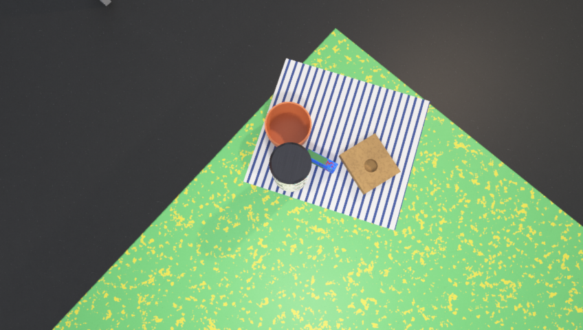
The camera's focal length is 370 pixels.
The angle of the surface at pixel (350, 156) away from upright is 90°.
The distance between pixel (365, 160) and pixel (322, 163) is 8 cm.
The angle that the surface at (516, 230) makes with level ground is 0°.
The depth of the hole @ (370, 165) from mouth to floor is 1 cm.
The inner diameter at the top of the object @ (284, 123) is 8 cm.
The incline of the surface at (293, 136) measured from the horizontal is 0°.
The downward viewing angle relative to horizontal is 80°.
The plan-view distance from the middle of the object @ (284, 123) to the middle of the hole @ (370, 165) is 16 cm.
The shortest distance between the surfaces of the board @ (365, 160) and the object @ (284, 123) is 6 cm.
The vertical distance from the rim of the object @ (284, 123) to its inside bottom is 4 cm.
